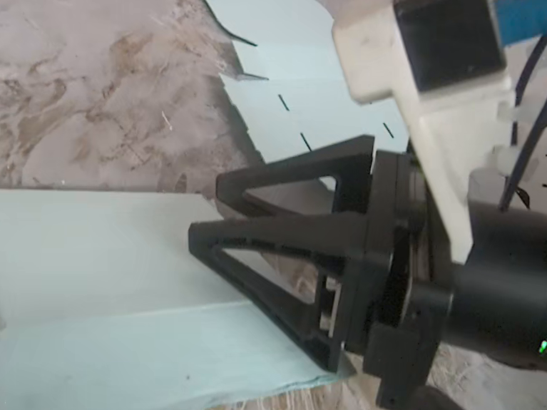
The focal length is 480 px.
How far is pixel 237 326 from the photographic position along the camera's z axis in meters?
0.214

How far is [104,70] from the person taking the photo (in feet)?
1.196

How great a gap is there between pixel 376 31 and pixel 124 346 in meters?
0.134

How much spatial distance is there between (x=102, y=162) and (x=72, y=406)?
204 mm

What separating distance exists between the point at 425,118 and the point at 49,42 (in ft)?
0.976

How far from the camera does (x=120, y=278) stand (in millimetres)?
208

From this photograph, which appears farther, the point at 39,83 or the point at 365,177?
the point at 39,83

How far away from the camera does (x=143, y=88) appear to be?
15.08 inches

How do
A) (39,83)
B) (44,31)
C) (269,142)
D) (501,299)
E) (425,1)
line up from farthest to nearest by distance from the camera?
(269,142) > (44,31) > (39,83) > (501,299) > (425,1)

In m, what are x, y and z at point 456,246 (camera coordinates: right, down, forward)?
(0.063, 0.013, 0.194)

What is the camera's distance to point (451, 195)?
183 mm

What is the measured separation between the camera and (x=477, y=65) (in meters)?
0.159

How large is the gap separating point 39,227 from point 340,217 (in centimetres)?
13.9

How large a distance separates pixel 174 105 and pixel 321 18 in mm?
305

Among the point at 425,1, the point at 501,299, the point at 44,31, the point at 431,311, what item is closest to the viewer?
the point at 425,1

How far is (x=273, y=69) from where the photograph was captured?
0.505 metres

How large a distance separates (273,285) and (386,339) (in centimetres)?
5.3

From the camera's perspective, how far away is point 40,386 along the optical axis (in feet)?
0.487

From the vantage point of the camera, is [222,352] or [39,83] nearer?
[222,352]

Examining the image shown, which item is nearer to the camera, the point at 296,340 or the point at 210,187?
the point at 296,340

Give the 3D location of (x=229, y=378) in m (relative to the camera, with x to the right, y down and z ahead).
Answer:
(-0.019, 0.062, 0.194)

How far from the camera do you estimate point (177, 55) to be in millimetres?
427

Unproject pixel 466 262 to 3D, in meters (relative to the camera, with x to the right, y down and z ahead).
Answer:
(0.068, 0.019, 0.201)
